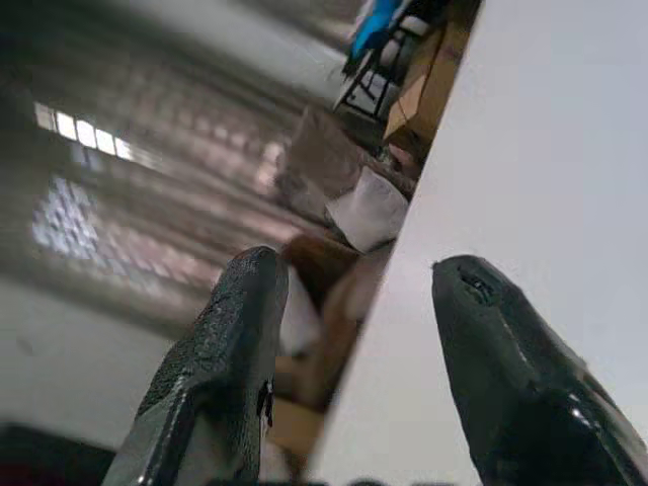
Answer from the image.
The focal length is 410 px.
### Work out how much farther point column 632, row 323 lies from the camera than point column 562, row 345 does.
Around 0.131 metres deeper.

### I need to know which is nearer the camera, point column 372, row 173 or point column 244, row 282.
Point column 244, row 282 is closest.

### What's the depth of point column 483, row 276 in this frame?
Its depth is about 0.081 metres.

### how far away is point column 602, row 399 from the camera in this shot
Estimated at 0.064 metres.

